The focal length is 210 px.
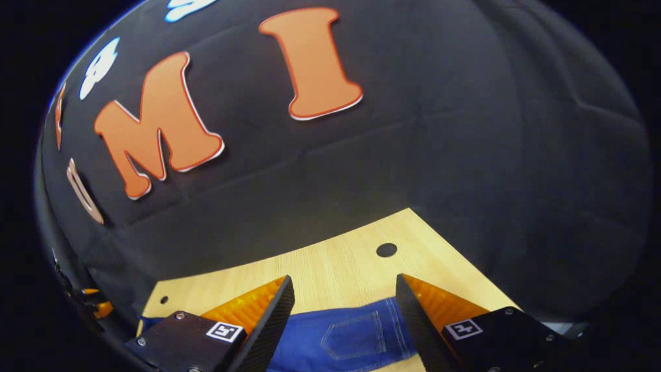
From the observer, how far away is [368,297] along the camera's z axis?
0.308 m

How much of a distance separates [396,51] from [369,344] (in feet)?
1.827

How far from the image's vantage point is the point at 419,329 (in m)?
0.077

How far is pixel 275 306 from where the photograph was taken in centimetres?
9.6

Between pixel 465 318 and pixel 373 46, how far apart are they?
42.2 cm

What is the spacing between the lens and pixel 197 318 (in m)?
0.062

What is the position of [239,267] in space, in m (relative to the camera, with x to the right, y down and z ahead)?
(-0.258, 0.254, 0.506)

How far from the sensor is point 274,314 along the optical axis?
0.299 feet

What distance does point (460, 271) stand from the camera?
282 millimetres

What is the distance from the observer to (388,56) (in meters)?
0.304

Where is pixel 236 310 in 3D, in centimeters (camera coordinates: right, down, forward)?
(-5.1, 7.4, 8.4)

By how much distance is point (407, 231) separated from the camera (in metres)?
0.425

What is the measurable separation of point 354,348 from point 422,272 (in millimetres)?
188

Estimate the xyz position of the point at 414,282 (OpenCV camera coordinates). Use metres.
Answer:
(0.053, 0.070, 0.113)

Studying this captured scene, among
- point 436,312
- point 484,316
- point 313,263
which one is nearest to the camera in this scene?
point 484,316

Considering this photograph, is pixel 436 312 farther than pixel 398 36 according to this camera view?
No

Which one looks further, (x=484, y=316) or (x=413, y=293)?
(x=413, y=293)

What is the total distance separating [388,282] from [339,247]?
0.519 ft

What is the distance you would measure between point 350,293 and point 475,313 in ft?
0.999

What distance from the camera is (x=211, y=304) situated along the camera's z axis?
38.8 cm

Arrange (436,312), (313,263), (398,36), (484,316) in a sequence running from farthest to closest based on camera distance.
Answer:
1. (313,263)
2. (398,36)
3. (436,312)
4. (484,316)

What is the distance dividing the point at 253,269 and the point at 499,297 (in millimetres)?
545
